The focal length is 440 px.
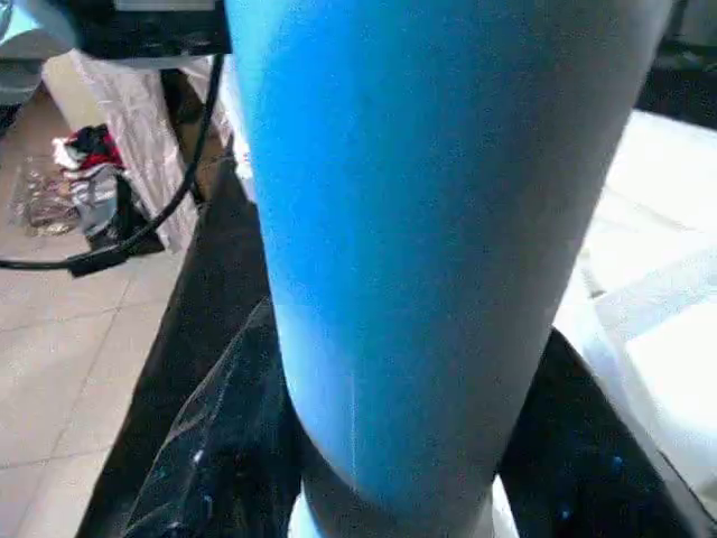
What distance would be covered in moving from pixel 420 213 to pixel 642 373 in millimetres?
260

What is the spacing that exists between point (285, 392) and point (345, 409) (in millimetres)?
12

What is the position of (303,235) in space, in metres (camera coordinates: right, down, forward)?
(-0.006, -0.004, 0.050)

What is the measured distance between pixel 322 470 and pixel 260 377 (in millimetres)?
19

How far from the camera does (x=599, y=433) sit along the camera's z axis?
0.062 m

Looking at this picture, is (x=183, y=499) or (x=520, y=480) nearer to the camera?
(x=183, y=499)

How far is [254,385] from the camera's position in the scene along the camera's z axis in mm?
67

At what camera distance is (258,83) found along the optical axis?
0.044m

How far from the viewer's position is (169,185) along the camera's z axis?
4.021ft

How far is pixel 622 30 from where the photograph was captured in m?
0.039

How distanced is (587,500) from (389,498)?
29 mm

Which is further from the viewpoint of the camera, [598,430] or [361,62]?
[598,430]

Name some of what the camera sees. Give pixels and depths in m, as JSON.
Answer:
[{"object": "leg", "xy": [426, 225], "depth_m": 0.046}]

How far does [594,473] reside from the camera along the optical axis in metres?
0.061

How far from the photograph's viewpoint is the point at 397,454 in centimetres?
6.5

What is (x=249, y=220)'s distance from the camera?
1.368 ft

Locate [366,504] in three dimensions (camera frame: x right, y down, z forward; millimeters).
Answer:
(2, 38, 72)

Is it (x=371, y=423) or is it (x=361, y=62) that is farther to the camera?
(x=371, y=423)
